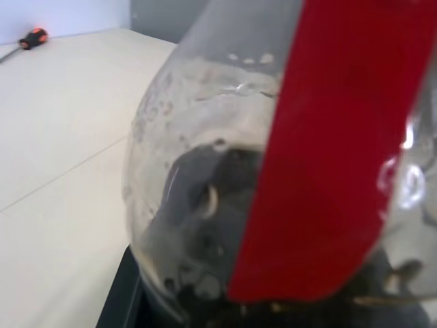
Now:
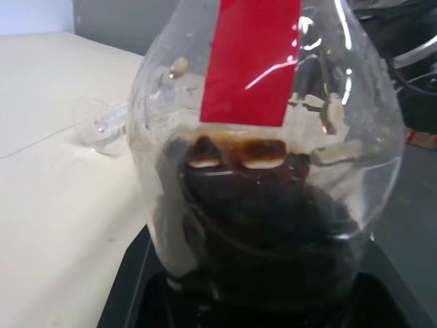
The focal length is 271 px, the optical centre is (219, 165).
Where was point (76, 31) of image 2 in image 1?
[132, 27]
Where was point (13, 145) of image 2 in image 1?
[86, 151]
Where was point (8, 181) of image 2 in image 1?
[86, 192]
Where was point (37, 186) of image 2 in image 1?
[115, 199]
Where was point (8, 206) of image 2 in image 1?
[89, 222]
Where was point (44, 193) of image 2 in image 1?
[123, 207]
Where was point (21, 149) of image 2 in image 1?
[94, 155]
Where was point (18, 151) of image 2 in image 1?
[92, 157]
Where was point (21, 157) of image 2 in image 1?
[95, 164]
